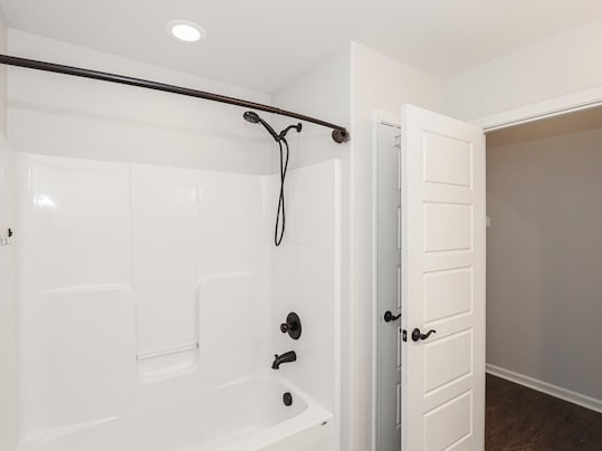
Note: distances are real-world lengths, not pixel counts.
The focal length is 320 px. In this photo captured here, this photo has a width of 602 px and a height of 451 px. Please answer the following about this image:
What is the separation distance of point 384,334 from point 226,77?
1.94 m

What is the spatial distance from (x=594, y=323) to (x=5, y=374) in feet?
13.1

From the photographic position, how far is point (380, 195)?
6.16 ft

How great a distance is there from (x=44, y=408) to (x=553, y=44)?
322 centimetres

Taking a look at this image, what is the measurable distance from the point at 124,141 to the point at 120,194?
1.08ft

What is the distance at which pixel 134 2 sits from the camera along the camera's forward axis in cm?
141

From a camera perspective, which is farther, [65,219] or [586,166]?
[586,166]

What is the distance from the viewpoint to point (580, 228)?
9.34 ft

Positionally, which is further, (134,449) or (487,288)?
(487,288)

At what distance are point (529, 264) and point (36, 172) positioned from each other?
3.93 m

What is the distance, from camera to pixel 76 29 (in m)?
1.59

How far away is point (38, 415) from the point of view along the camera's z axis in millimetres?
1548

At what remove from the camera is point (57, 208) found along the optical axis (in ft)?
5.29

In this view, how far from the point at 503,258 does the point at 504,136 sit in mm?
1233

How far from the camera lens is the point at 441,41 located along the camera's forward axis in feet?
5.82

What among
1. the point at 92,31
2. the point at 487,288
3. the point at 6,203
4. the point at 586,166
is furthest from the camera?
the point at 487,288

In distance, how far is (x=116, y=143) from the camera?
1.82m

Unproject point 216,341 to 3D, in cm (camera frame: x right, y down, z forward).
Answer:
(-55, 75, 206)

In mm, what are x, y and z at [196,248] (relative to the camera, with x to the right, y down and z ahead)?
(-667, 145, 2006)

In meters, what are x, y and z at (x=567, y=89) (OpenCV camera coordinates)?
(1.37, -0.70, 1.67)

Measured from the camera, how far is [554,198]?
3.00m

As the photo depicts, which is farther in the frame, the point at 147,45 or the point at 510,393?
the point at 510,393

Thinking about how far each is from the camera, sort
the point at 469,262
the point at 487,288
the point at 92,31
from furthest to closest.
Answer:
the point at 487,288
the point at 469,262
the point at 92,31
